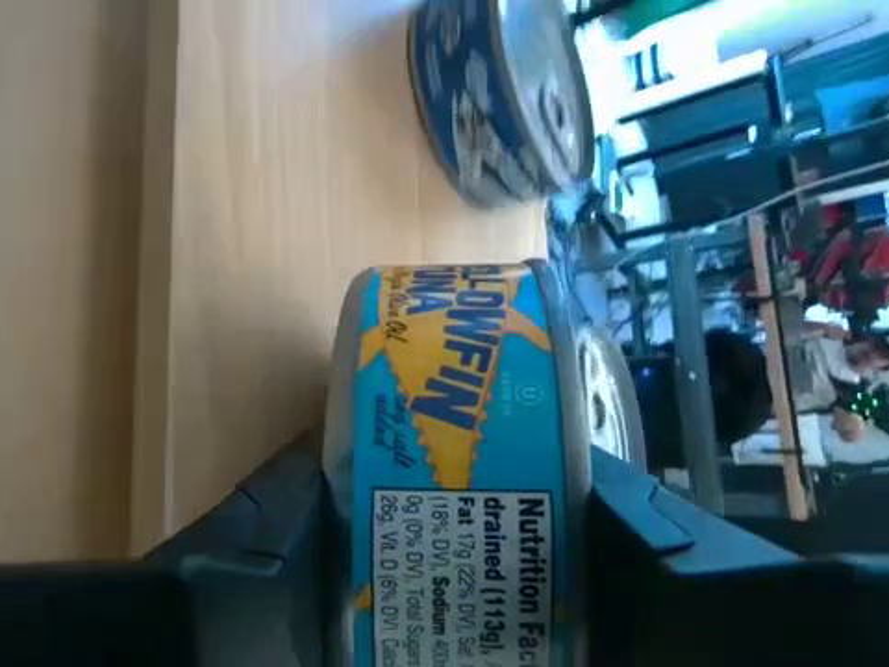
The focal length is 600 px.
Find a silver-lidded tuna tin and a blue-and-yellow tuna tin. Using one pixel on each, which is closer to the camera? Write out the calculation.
Silver-lidded tuna tin: at (499, 82), depth ≈ 17.7 cm
Blue-and-yellow tuna tin: at (456, 432), depth ≈ 7.6 cm
Comparison: 7.6 < 17.7
Closer to the camera: blue-and-yellow tuna tin
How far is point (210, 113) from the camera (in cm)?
12.1
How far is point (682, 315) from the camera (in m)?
2.694
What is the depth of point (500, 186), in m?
0.203
